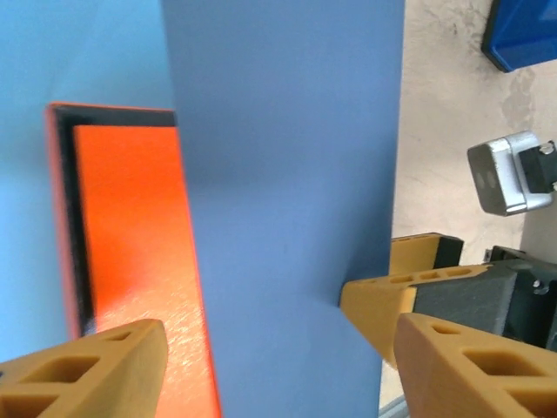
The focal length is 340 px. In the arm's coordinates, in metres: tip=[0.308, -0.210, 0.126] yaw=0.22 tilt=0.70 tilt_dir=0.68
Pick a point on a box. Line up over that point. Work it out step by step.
Box: pixel (131, 245)
Where the gripper would land: (213, 285)
Offset right in the picture ≈ -0.027 m
Offset up in the picture ≈ 0.019 m
Picture right, in the arm's axes = (cos(yaw), sin(yaw)) = (cos(0.22), sin(0.22)) = (0.976, 0.218)
Picture up, in the arm's axes = (-sin(yaw), cos(yaw)) = (-0.218, 0.976)
Move = offset right × picture right + offset up × picture up = -0.027 × (0.976, 0.218) + 0.019 × (-0.218, 0.976) = (-0.030, 0.013) m
Target = tip + move = (0.308, -0.210) + (-0.030, 0.013) = (0.278, -0.197) m
Distance to move = √((-0.030)² + 0.013²) = 0.033 m
Lined up already (within 0.02 m)? 0.033 ≥ 0.02, so no
